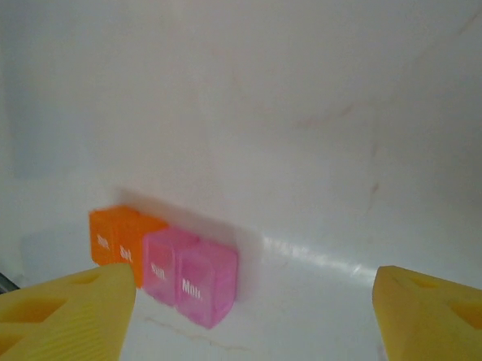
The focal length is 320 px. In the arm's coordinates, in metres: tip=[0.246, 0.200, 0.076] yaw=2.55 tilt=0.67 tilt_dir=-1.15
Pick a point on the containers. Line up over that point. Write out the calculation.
Containers: pixel (166, 263)
Going straight down, the gripper lands at: (329, 226)
Error right in the image ≈ -0.086 m
Error up in the image ≈ -0.033 m
Image right, in the arm's axes = (cos(yaw), sin(yaw)) = (cos(2.55), sin(2.55)) = (-0.830, 0.558)
Image up, in the arm's axes = (-sin(yaw), cos(yaw)) = (-0.558, -0.830)
Move = error right × image right + error up × image up = -0.086 × (-0.830, 0.558) + (-0.033) × (-0.558, -0.830) = (0.090, -0.021) m
New position = tip + move = (0.246, 0.200) + (0.090, -0.021) = (0.336, 0.179) m
Distance to move = √(0.090² + (-0.021)²) = 0.092 m
Lined up before the move (within 0.02 m)? 0.092 ≥ 0.02, so no
